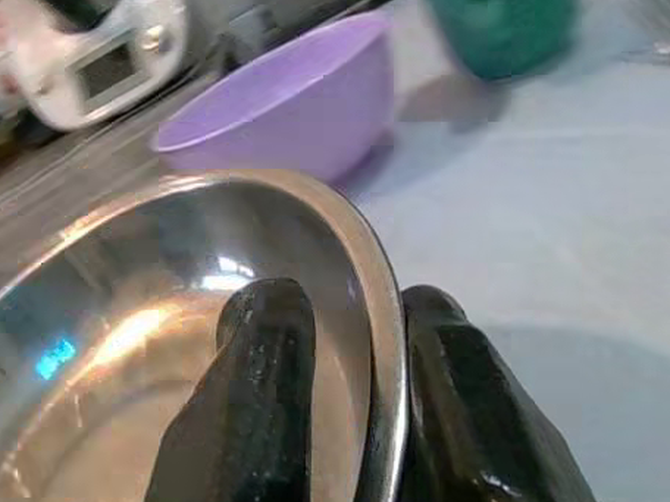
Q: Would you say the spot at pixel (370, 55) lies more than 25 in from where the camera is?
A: No
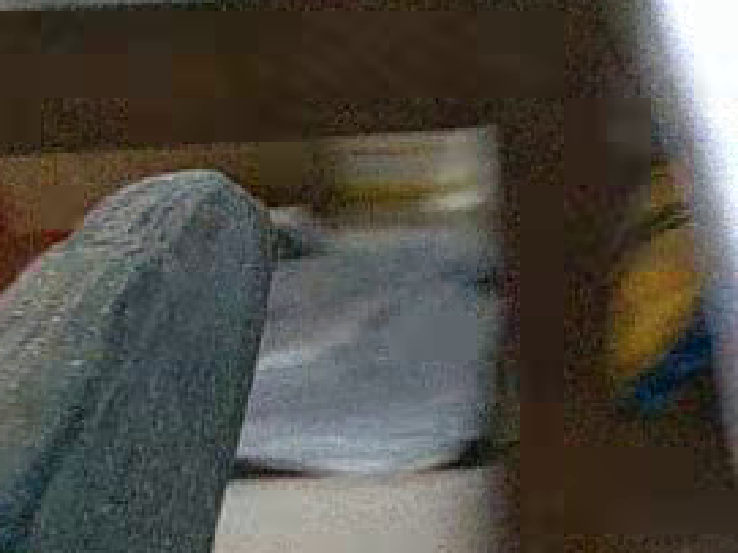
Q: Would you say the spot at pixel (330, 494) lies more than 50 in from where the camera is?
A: No
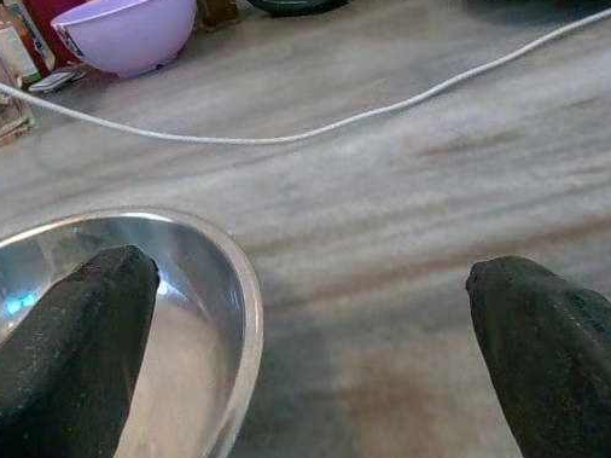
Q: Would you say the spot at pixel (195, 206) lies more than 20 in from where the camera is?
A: No
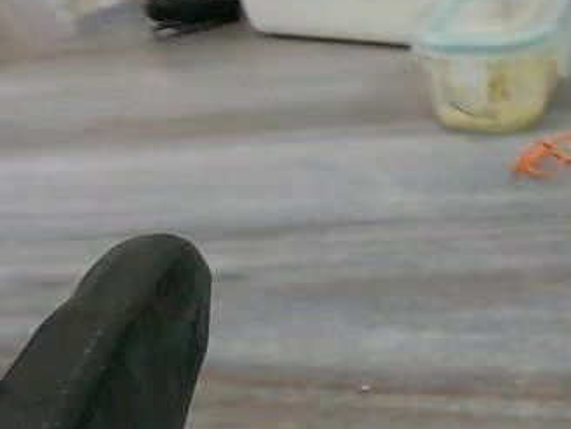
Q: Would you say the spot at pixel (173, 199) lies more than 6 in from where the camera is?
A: Yes
